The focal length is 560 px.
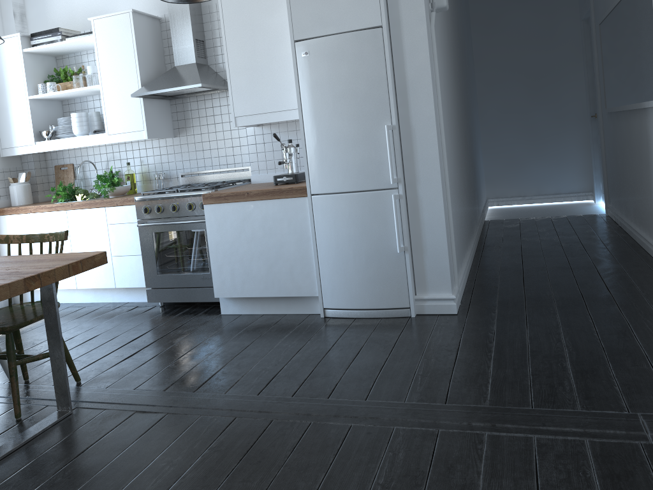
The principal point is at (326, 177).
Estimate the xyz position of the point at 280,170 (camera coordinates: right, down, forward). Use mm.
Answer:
(-363, -63, 4465)

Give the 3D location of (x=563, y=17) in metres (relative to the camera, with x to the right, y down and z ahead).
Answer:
(3.17, -2.15, 7.52)

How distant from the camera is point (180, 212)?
4.20 metres

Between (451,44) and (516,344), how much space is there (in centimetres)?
277

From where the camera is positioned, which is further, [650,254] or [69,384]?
[650,254]

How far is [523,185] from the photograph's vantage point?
25.8ft

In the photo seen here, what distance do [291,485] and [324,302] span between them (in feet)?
5.95

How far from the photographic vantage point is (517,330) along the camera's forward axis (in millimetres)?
3106

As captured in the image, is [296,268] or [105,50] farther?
[105,50]

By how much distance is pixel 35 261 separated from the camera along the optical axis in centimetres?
273

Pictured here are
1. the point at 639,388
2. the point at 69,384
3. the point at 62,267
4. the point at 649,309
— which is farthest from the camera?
the point at 649,309

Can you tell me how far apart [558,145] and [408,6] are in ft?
16.6

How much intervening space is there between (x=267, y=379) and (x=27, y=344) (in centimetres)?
201

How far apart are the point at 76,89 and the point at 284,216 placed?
2.31 m

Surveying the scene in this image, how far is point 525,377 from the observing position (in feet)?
8.25

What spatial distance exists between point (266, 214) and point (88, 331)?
154cm

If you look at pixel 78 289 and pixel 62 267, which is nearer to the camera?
pixel 62 267

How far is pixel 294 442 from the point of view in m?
2.17

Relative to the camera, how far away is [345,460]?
2013mm

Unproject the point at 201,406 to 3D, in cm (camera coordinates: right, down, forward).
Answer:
(-57, 104, 256)

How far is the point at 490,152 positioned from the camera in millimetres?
7970

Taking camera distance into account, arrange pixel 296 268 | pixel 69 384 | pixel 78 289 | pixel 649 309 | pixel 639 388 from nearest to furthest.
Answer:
pixel 639 388
pixel 69 384
pixel 649 309
pixel 296 268
pixel 78 289

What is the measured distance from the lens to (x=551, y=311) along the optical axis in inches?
132
